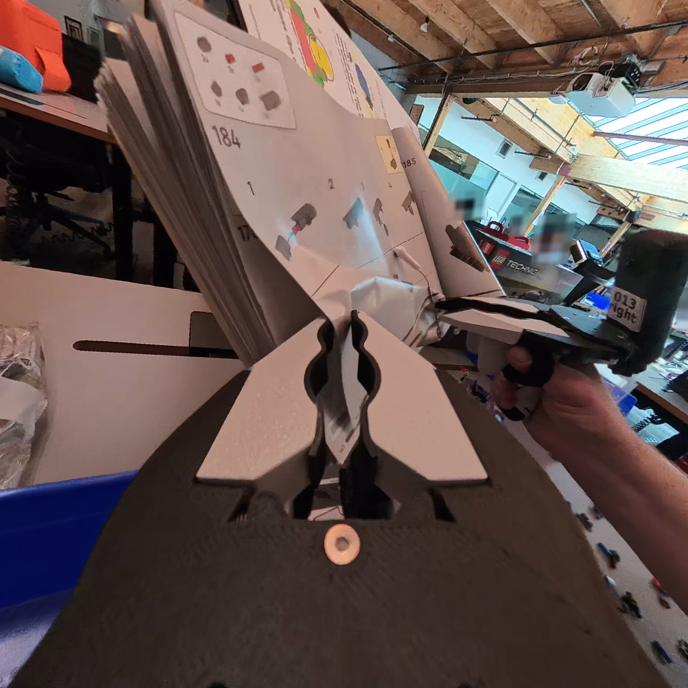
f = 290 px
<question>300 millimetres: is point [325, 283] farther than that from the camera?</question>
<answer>no</answer>
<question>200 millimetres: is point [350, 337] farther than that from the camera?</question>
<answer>no</answer>
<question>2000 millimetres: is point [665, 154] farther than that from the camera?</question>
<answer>yes</answer>
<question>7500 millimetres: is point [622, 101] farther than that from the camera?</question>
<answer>no</answer>
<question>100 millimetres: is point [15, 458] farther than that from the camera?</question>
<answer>yes</answer>
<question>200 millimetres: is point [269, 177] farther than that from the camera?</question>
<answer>no</answer>
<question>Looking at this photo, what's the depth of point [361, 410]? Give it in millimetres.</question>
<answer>163</answer>
